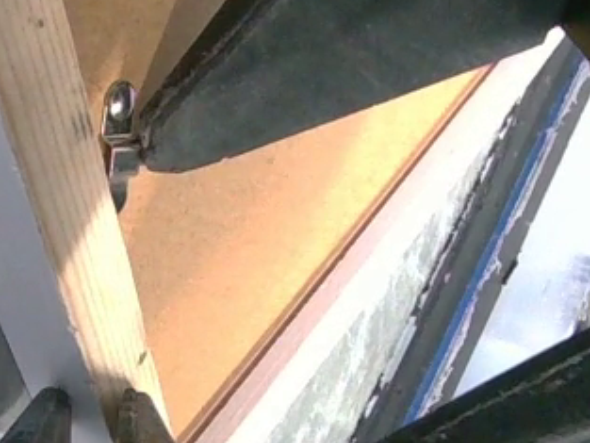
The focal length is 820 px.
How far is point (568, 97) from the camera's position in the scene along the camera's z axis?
467 mm

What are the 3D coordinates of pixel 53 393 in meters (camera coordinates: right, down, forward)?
(-0.040, 0.028, 0.128)

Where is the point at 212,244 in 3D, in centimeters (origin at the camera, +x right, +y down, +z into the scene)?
(-1.8, 0.5, 17.2)

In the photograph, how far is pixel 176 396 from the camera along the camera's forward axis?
17.5cm

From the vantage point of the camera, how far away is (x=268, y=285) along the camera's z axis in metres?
0.201

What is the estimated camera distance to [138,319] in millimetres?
138

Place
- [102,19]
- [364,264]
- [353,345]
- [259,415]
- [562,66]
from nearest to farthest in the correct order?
[102,19], [259,415], [364,264], [353,345], [562,66]

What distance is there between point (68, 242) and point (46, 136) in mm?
17

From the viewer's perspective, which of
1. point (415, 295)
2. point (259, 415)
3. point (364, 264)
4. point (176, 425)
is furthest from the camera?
point (415, 295)

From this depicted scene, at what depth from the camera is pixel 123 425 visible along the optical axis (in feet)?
0.396

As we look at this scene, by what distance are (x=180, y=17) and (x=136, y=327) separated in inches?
2.10

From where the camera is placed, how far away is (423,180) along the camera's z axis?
27.6 centimetres

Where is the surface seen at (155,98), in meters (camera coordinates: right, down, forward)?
(-0.023, -0.020, 0.131)

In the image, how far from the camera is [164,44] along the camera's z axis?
13.9 centimetres

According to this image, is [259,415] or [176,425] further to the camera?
[259,415]

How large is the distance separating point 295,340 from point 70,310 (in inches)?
3.85

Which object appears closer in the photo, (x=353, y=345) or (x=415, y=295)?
(x=353, y=345)

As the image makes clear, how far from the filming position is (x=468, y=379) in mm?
480

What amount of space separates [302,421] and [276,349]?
86 millimetres

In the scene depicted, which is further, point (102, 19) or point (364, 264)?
point (364, 264)

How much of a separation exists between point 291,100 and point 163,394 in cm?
6.9

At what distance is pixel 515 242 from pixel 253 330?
0.294 m

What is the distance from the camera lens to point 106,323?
0.130 metres
